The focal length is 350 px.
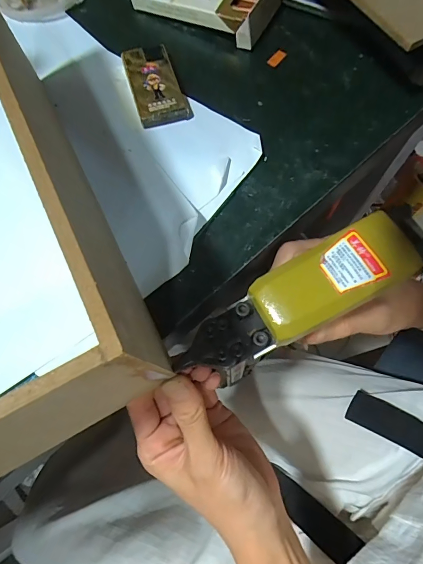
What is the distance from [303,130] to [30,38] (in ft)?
0.771

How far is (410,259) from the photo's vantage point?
0.184m

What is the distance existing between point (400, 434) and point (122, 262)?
0.318m

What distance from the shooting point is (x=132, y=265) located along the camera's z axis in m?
0.225

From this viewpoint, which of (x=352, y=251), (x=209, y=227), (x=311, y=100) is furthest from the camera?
(x=311, y=100)

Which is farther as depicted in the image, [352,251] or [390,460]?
[390,460]

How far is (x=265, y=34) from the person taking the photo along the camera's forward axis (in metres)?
0.281

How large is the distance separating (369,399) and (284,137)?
0.269m

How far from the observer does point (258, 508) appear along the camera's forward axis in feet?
0.701

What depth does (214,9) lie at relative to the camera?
0.268 meters

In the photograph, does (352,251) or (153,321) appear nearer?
(352,251)

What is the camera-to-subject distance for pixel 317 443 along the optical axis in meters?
0.370

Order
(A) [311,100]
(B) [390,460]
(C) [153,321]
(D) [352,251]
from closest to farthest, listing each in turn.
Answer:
1. (D) [352,251]
2. (C) [153,321]
3. (A) [311,100]
4. (B) [390,460]

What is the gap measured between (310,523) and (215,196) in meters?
0.344

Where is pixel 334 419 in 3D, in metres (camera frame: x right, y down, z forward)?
(0.128, 0.143, 0.365)

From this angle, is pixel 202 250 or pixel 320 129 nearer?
pixel 202 250

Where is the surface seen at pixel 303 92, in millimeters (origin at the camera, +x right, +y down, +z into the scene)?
(70, -145, 271)

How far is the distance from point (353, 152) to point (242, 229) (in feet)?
0.325

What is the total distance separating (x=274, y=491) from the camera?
0.805 ft

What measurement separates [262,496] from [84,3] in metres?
0.405

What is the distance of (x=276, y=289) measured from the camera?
0.602ft

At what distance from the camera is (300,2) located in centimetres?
28.7

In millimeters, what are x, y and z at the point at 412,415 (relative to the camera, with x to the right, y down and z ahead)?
(206, 136, 359)
